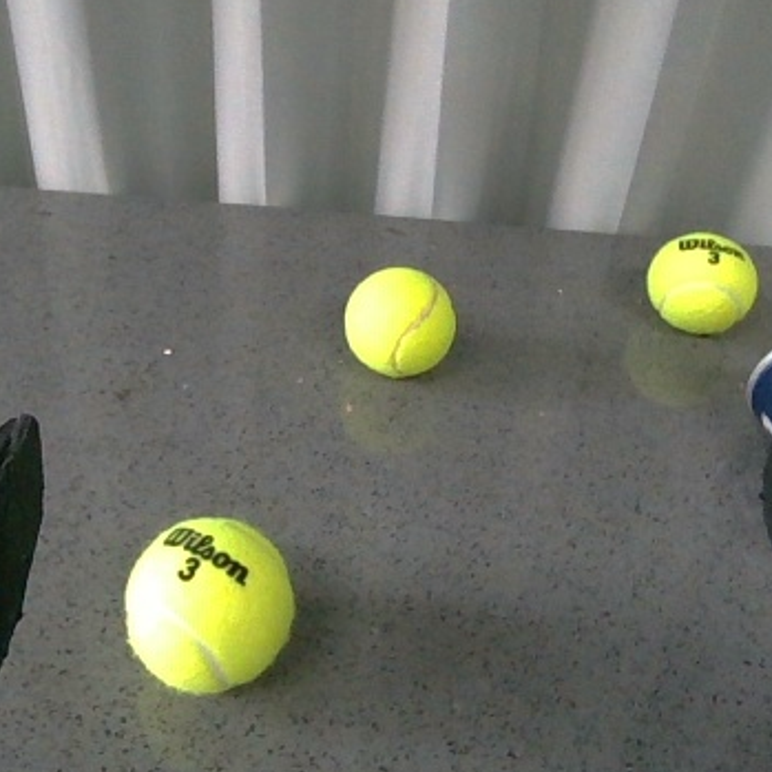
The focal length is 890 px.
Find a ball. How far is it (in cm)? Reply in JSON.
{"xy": [211, 604], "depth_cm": 33.0}
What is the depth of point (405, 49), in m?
0.656
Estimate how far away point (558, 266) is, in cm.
67.7
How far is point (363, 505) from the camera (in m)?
0.453
